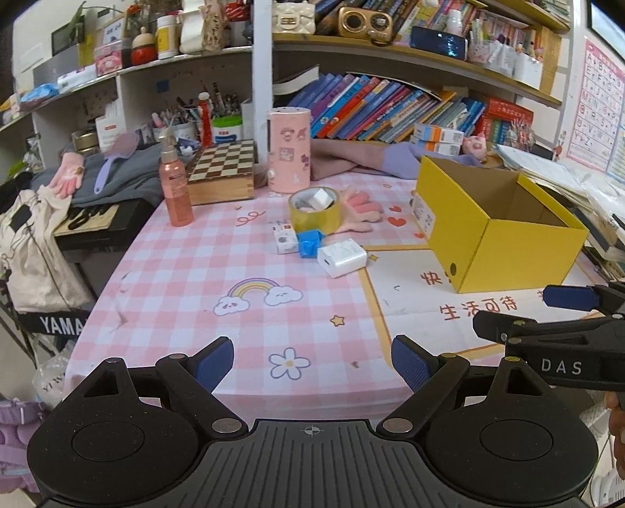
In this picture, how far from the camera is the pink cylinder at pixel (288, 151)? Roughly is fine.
~50 cm
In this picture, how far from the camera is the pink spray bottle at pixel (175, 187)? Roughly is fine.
~41 cm
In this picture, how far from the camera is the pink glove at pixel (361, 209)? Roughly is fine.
~49 cm
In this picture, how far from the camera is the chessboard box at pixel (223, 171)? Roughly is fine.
~52 cm
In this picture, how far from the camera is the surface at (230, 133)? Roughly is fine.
~70 cm
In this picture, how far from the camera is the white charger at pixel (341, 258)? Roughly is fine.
~36 cm
